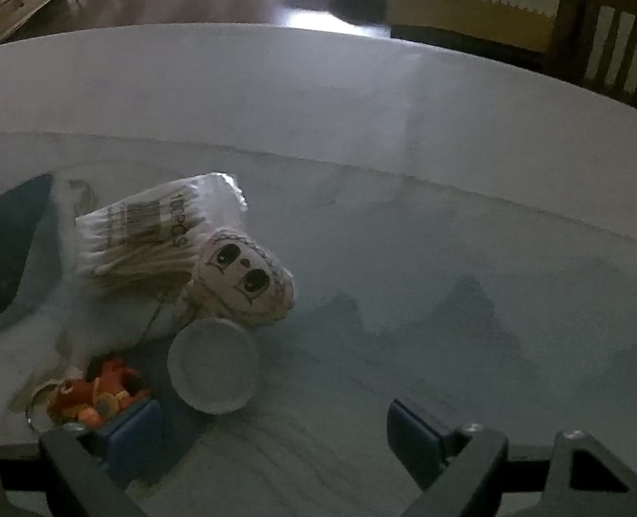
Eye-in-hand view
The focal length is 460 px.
Prompt: From this vantage point, how far off is the white paper cup @ column 213, row 368? Roughly is fine.
Response: Looks like 18 centimetres.

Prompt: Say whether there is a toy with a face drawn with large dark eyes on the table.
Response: Yes, a toy with large dark eyes is on the table.

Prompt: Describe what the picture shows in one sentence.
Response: A dim view of a round table with a misty mountain pattern, holding a clear bag of cotton swabs, a doll-like face, a round white object and an orange toy with a ring, with gripper jaws at the bottom edge.

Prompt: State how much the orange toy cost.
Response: Can't tell from the photo.

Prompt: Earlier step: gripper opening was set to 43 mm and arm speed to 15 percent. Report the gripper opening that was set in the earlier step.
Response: 43 mm

Prompt: distance camera the orange toy keychain @ column 100, row 391
Roughly is fine.
Response: Roughly 18 centimetres from the viewpoint.

Prompt: Could you estimate how far the table @ column 474, row 184 is from the camera? Roughly is fine.
Response: I'd estimate 27 centimetres.

